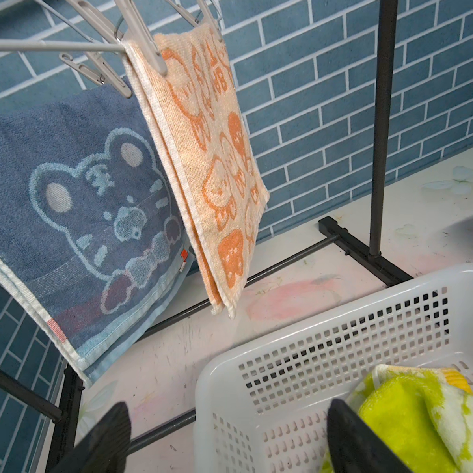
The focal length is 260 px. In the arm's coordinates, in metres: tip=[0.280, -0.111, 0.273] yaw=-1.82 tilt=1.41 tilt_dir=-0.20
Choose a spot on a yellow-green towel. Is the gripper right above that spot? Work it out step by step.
Yellow-green towel: at (445, 432)
Spot straight below the gripper: below the picture
Gap right in the picture ≈ 0.134 m
Gap up in the picture ≈ 0.051 m
Picture right, in the arm's axes = (cos(yaw), sin(yaw)) = (cos(-1.82), sin(-1.82)) = (-0.247, -0.969)
Picture up, in the arm's axes = (-sin(yaw), cos(yaw)) = (0.969, -0.247)
Move = gap right × picture right + gap up × picture up = 0.134 × (-0.247, -0.969) + 0.051 × (0.969, -0.247) = (0.016, -0.142) m
Goal = tip + move = (0.280, -0.111) + (0.016, -0.142) = (0.296, -0.253) m
Distance to move = √(0.016² + (-0.142)²) = 0.143 m
Lined up (within 0.02 m)? 0.143 ≥ 0.02, so no
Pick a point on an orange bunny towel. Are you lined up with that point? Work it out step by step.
Orange bunny towel: at (187, 102)
Spot straight below the gripper: below the picture
Gap right in the picture ≈ -0.014 m
Gap up in the picture ≈ 0.193 m
Picture right, in the arm's axes = (cos(yaw), sin(yaw)) = (cos(-1.82), sin(-1.82)) = (-0.247, -0.969)
Picture up, in the arm's axes = (-sin(yaw), cos(yaw)) = (0.969, -0.247)
Move = gap right × picture right + gap up × picture up = -0.014 × (-0.247, -0.969) + 0.193 × (0.969, -0.247) = (0.190, -0.034) m
Goal = tip + move = (0.280, -0.111) + (0.190, -0.034) = (0.470, -0.145) m
Distance to move = √(0.190² + (-0.034)²) = 0.193 m
Lined up (within 0.02 m)? 0.193 ≥ 0.02, so no
